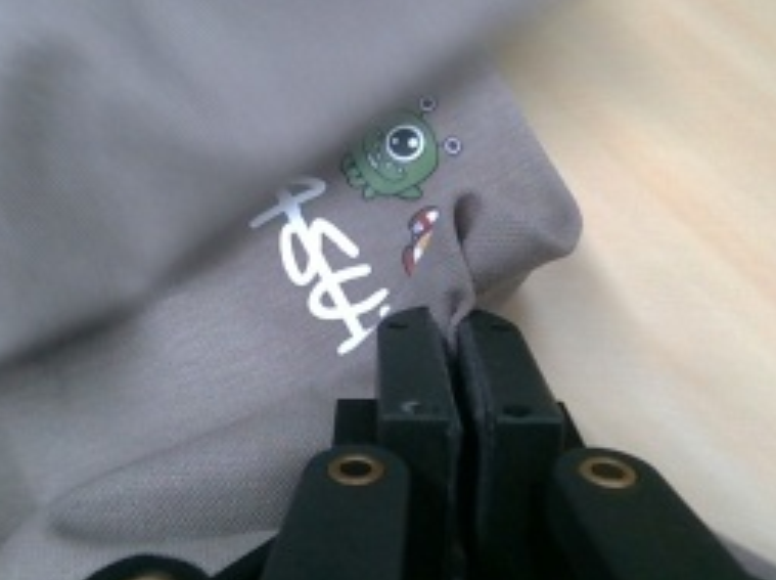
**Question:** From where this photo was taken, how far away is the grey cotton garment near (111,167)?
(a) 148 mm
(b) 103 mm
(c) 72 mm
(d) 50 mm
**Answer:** b

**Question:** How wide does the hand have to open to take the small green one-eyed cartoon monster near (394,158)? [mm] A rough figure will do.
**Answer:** 15 mm

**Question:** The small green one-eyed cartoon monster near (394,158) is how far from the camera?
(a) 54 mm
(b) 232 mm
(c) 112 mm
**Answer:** c

